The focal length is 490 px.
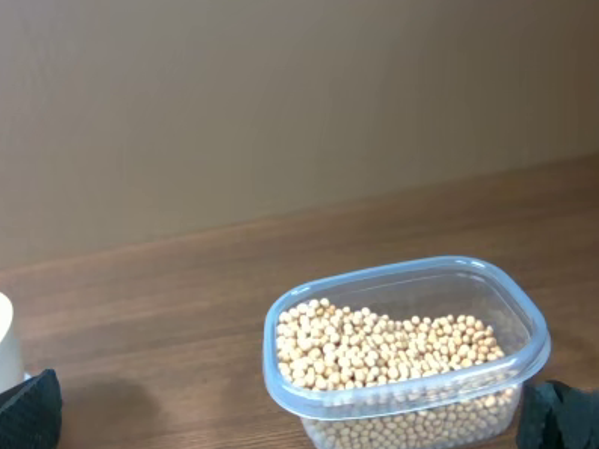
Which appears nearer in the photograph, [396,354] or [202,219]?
[396,354]

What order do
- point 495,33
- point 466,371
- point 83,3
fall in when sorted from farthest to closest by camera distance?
point 495,33 > point 83,3 > point 466,371

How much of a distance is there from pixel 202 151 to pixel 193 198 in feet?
0.207

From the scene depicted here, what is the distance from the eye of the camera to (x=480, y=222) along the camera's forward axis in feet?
1.734

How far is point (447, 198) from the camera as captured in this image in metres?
0.596

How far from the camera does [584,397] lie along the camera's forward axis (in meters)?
0.082

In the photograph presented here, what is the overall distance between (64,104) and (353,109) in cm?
33.5

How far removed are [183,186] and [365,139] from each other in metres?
0.234

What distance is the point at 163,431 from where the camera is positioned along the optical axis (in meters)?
0.343

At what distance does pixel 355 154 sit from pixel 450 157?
12.4 centimetres

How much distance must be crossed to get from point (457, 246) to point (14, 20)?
0.521 m

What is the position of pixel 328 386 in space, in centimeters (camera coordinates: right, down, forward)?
(1.5, 8.7, 26.2)

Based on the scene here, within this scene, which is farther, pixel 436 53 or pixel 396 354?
pixel 436 53

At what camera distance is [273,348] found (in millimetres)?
290

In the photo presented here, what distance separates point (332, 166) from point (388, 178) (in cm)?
7.5

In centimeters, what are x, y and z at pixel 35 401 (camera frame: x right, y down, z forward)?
(-4.6, 3.1, 8.5)

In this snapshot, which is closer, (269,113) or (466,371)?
(466,371)

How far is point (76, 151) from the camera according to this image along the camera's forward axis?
58.0cm

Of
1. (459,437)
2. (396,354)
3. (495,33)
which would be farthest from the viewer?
(495,33)

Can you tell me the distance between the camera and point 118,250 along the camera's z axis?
2.058 feet

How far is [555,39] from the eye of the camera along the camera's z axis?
0.570 meters

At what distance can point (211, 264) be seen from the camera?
1.804ft

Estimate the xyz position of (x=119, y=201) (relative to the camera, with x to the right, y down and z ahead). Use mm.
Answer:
(-225, -29, 612)
